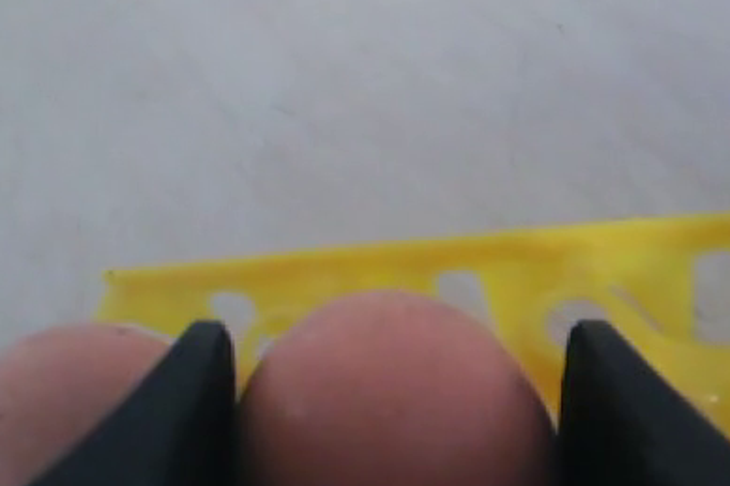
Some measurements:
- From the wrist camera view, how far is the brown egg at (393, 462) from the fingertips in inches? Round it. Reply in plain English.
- The gap is 1 inch.
